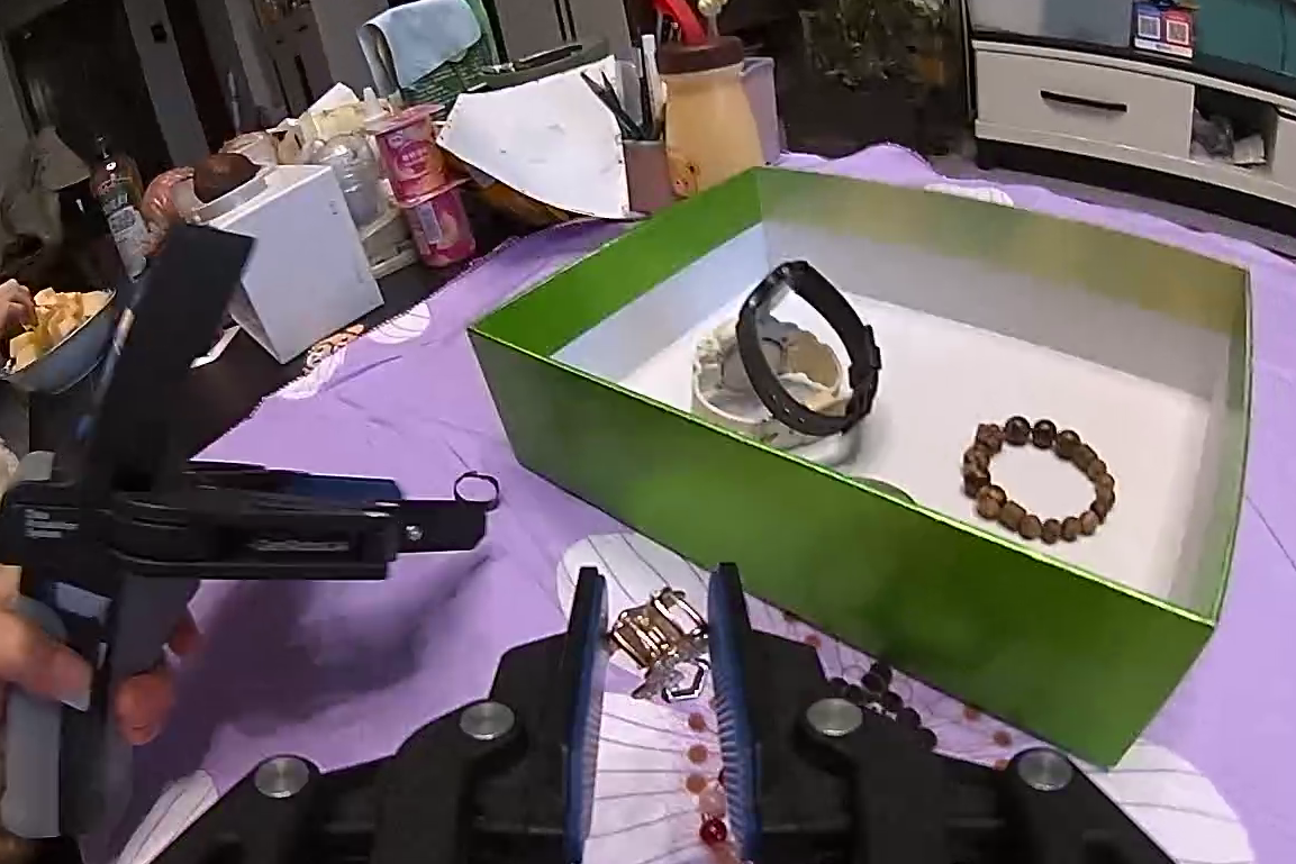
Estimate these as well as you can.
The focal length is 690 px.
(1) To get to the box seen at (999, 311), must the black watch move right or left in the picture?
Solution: right
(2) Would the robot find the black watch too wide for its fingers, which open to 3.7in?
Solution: No
